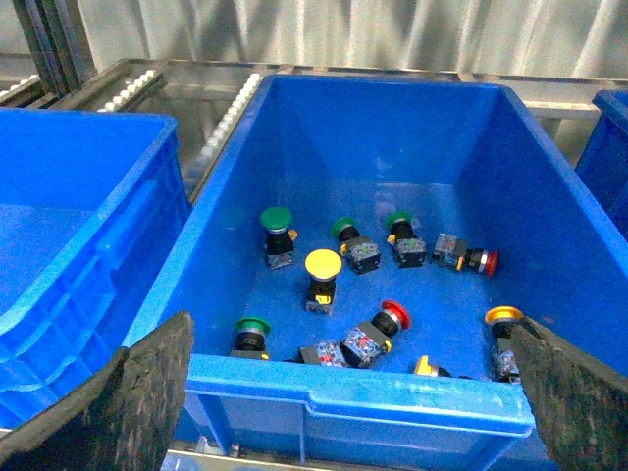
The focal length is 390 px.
Question: Which of these two is further from the camera: the spot at pixel x=383, y=335, the spot at pixel x=603, y=249?
Answer: the spot at pixel x=383, y=335

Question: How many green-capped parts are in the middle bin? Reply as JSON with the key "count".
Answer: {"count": 4}

Question: What's the distance from my viewpoint to the yellow button at x=322, y=264?
Answer: 43.5 cm

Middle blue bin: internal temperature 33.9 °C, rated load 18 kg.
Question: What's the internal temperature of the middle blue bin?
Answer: 33.9 °C

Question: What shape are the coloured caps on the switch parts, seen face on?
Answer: Round, like a disc

Question: What's the range from the camera to the spot at pixel x=232, y=438?
Answer: 31.7 cm

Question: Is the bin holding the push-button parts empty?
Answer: No, there are several parts in it.

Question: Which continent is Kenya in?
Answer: Kenya is in Africa.

